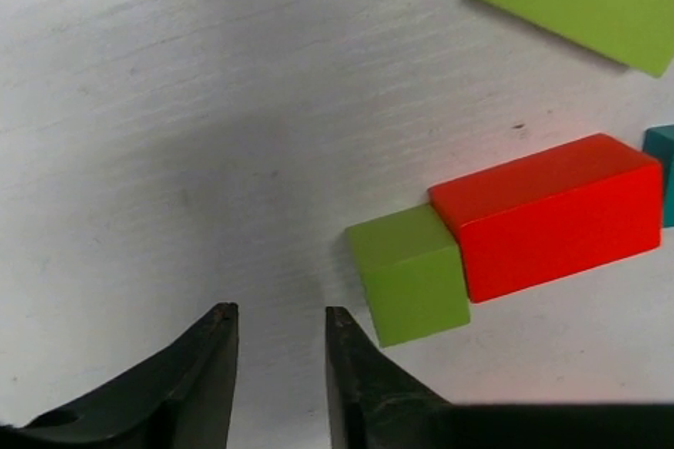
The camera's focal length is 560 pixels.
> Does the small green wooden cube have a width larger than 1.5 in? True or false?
false
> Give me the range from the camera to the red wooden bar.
5.3 in
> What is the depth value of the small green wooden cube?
5.4 in
